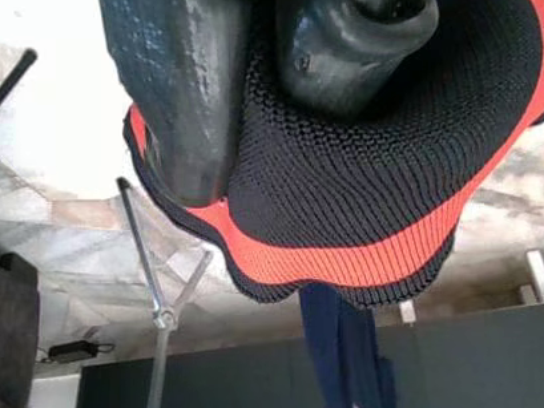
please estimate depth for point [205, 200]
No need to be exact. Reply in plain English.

From the lens, point [205, 200] is about 81 mm away.

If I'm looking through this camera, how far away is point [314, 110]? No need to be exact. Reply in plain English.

Point [314, 110] sits 65 mm from the camera.

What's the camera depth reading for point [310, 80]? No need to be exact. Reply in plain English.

The z-distance from the camera to point [310, 80] is 62 mm.

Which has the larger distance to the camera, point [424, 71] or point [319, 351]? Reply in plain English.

In this photo, of point [424, 71] and point [319, 351], the more distant one is point [319, 351].

